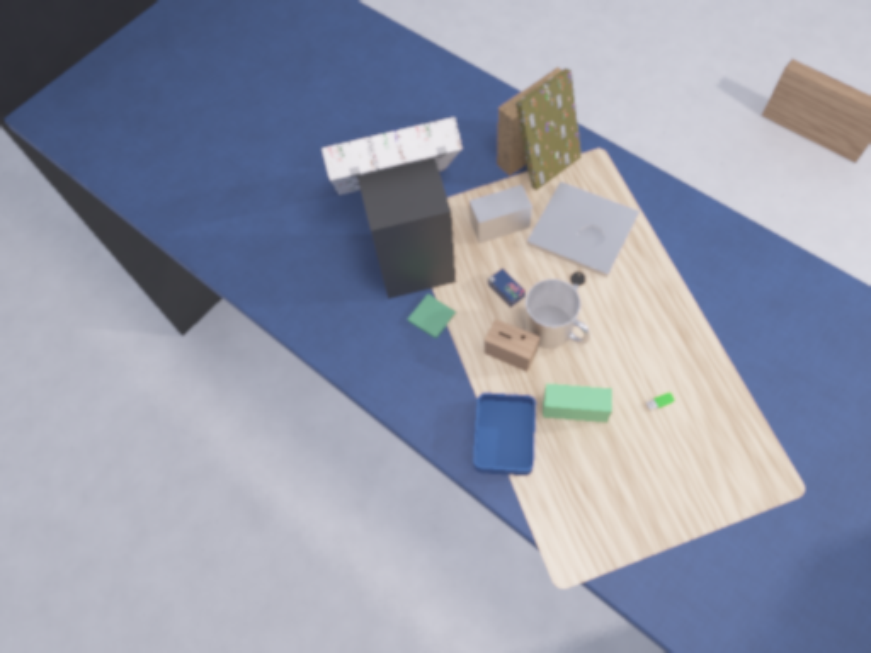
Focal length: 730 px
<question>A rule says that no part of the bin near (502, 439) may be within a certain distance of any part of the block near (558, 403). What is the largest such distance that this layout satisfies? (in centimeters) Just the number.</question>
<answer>1.0</answer>
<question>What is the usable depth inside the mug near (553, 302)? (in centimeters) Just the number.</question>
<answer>7.2</answer>
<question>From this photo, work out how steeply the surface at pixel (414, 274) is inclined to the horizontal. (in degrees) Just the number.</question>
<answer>90</answer>
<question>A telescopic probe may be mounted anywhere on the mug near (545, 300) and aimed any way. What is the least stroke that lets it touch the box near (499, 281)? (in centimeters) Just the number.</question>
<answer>2.4</answer>
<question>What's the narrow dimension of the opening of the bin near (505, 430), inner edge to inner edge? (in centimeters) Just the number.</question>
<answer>7.4</answer>
